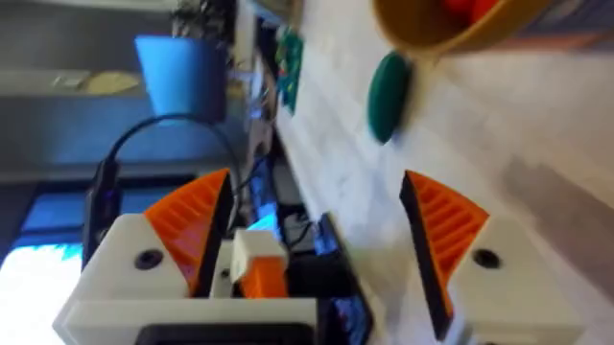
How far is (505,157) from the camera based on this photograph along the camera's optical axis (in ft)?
0.804

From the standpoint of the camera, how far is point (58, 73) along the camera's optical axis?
10.267ft

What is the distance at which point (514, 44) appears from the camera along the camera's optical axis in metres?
0.157

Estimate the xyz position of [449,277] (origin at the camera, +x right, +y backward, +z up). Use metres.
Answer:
(0.056, -0.142, -0.044)

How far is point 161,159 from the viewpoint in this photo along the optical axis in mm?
3616

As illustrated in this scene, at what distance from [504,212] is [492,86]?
91 millimetres

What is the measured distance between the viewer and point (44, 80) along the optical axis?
10.202 ft

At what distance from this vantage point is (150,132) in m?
3.516

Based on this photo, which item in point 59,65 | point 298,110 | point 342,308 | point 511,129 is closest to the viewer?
point 511,129

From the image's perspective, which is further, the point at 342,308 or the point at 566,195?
the point at 342,308

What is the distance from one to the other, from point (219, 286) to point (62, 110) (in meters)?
3.674

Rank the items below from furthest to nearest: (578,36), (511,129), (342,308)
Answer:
(342,308)
(511,129)
(578,36)

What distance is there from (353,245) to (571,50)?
1.161 ft

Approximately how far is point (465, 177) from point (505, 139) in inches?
1.87

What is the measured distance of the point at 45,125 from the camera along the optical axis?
125.15 inches

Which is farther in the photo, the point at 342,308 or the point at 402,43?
the point at 342,308

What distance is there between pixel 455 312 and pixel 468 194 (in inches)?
6.82

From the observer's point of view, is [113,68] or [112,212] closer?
[112,212]

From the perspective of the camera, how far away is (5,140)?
3127mm

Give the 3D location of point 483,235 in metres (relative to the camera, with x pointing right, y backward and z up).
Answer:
(0.076, -0.155, -0.030)

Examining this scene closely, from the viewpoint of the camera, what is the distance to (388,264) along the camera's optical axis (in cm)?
40.2

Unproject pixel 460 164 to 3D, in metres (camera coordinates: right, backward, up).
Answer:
(0.122, -0.287, 0.003)

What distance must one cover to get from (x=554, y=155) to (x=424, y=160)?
12.8 cm
